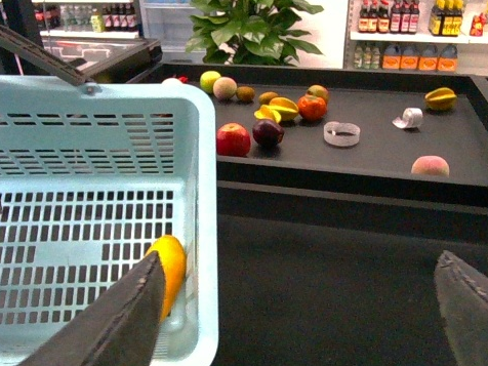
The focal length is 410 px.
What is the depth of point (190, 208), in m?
0.532
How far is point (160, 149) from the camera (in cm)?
51.8
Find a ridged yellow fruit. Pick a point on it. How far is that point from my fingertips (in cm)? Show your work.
Where the fingertips would meet: pixel (289, 260), depth ≈ 10.0 cm
Ridged yellow fruit: pixel (440, 99), depth ≈ 127.4 cm
Forward = object depth - fingertip depth = 127.4 - 10.0 = 117.4 cm
Right of the fingertips ≈ 56.4 cm
Down from the fingertips ≈ -23.9 cm
Total distance = √(forward² + right² + down²) = √(117.4² + 56.4² + (-23.9)²) = 132.4 cm
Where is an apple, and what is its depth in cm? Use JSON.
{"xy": [233, 137], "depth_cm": 105.6}
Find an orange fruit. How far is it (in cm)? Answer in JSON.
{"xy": [169, 248], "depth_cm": 52.2}
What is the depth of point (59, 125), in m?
0.461
